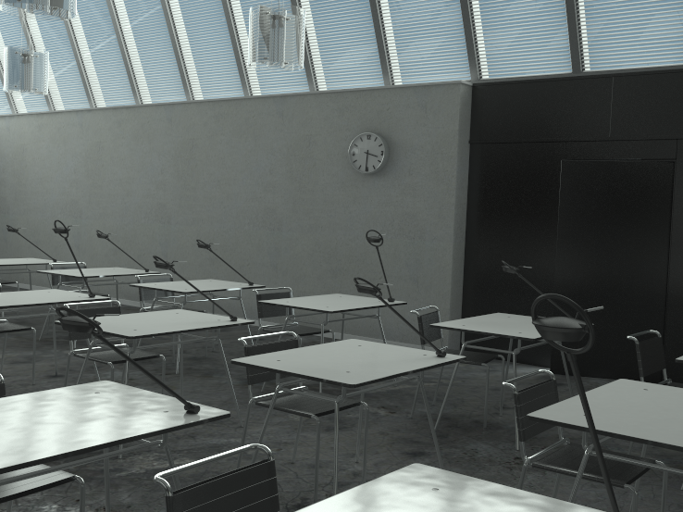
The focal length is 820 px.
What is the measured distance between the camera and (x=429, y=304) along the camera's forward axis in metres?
7.67

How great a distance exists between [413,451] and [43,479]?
2.33 meters

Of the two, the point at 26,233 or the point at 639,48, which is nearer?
the point at 639,48

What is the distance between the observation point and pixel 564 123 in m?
7.00

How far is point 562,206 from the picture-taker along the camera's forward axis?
268 inches

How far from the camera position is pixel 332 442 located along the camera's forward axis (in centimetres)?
476

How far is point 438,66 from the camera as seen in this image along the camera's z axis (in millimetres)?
7785

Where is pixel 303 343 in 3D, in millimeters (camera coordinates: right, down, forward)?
(-375, 852, 8088)

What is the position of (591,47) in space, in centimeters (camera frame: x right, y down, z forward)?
(210, -175, 679)

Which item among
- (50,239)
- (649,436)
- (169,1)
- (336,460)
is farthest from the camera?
(50,239)

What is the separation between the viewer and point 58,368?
21.5 ft

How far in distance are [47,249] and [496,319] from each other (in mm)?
8132

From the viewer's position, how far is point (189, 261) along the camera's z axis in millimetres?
9765

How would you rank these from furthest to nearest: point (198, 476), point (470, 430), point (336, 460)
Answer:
point (470, 430), point (198, 476), point (336, 460)

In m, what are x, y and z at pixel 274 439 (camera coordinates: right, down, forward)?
(-0.39, 1.06, 4.78)

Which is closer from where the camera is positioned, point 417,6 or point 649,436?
point 649,436

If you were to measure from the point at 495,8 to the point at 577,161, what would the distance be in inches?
62.6

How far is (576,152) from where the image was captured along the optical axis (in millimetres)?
6959

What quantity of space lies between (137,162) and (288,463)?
6.79 m

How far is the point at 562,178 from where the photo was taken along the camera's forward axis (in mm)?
6791

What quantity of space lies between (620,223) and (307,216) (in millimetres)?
3268

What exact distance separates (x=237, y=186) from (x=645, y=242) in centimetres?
453

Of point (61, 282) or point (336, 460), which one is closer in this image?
point (336, 460)
